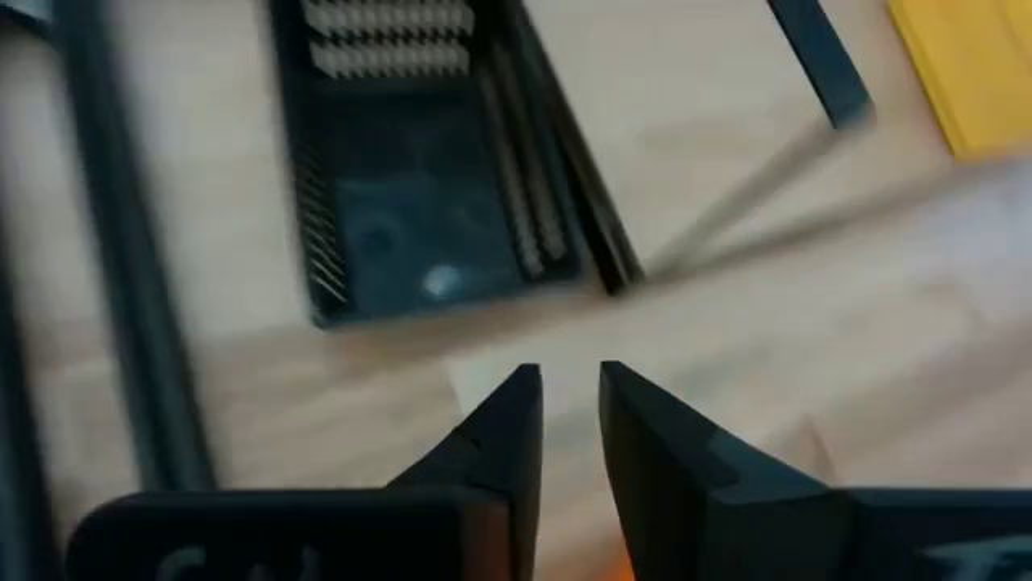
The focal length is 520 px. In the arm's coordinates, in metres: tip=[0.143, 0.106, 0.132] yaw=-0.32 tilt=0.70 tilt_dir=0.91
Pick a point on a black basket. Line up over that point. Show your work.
Black basket: at (436, 184)
Going straight down, the gripper lands at: (459, 427)
Gap right in the image ≈ -0.017 m
Gap up in the image ≈ 0.123 m
Image right, in the arm's axes = (cos(yaw), sin(yaw)) = (cos(-0.32), sin(-0.32)) = (0.949, -0.315)
Image up, in the arm's axes = (-sin(yaw), cos(yaw)) = (0.315, 0.949)
Move = gap right * image right + gap up * image up = -0.017 * (0.949, -0.315) + 0.123 * (0.315, 0.949) = (0.023, 0.122) m
Goal = tip + move = (0.143, 0.106) + (0.023, 0.122) = (0.166, 0.228) m
Length of the move = sqrt(0.023^2 + 0.122^2) = 0.124 m
Already lined up (within 0.02 m)? 0.124 >= 0.02, so no
